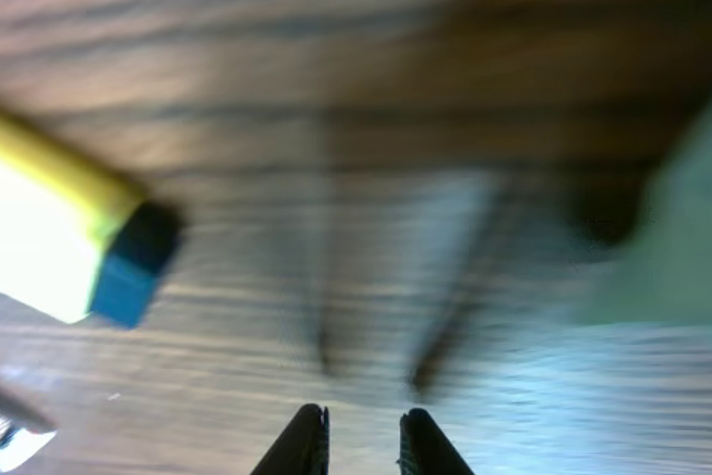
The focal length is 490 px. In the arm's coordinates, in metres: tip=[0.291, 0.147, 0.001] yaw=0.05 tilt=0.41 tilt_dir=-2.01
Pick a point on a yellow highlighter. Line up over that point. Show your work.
Yellow highlighter: at (17, 215)
Where the gripper would land: (377, 389)
Error right in the image ≈ -0.048 m
Error up in the image ≈ 0.049 m
Image right, in the arm's axes = (cos(yaw), sin(yaw)) = (cos(0.05), sin(0.05)) = (0.999, 0.050)
Image up, in the arm's axes = (-sin(yaw), cos(yaw)) = (-0.050, 0.999)
Move = error right · image right + error up · image up = -0.048 · (0.999, 0.050) + 0.049 · (-0.050, 0.999) = (-0.050, 0.047) m
Target = tip + move = (0.291, 0.147) + (-0.050, 0.047) = (0.241, 0.194) m
Distance to move = √((-0.050)² + 0.047²) = 0.069 m
Already lined up (within 0.02 m)? 0.069 ≥ 0.02, so no
